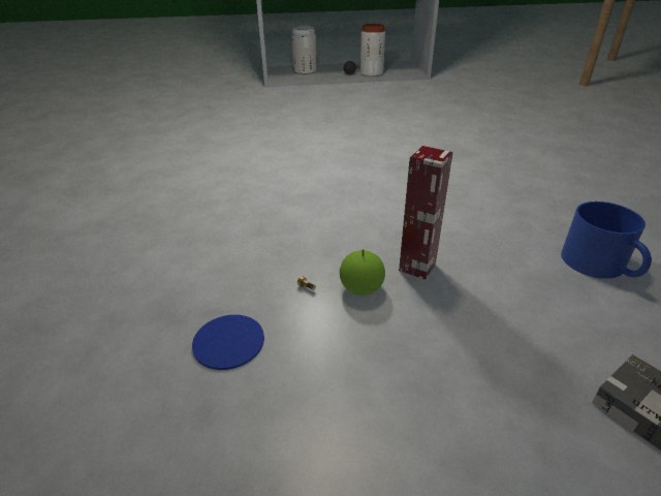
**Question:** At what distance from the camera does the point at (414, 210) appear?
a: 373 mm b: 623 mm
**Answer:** b

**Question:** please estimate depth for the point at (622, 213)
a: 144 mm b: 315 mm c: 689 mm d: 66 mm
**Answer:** c

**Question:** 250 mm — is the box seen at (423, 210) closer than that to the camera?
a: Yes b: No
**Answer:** b

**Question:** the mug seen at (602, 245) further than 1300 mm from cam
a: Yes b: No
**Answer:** b

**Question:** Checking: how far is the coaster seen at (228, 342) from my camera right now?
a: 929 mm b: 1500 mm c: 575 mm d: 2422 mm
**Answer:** c

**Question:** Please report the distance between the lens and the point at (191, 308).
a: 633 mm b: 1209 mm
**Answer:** a

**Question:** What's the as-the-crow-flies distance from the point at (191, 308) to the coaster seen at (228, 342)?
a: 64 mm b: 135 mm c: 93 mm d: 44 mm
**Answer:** c

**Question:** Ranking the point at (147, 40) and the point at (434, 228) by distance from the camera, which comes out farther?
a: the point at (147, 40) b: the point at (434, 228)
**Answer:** a

